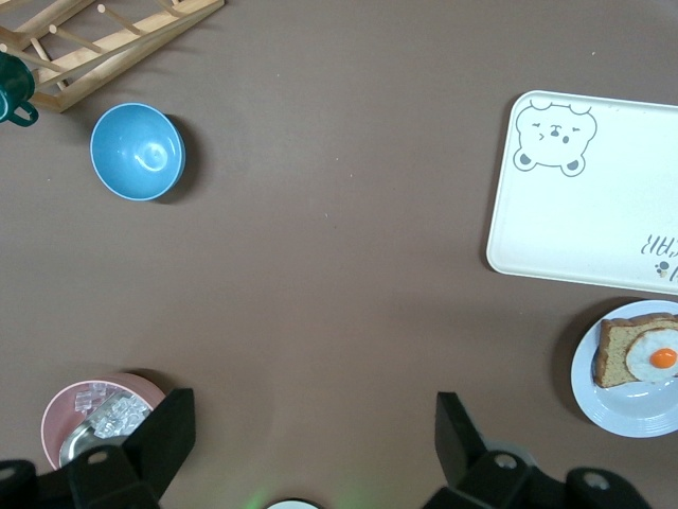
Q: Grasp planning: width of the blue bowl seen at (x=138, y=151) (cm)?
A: ~13 cm
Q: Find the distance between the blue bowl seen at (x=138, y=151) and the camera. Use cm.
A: ~61 cm
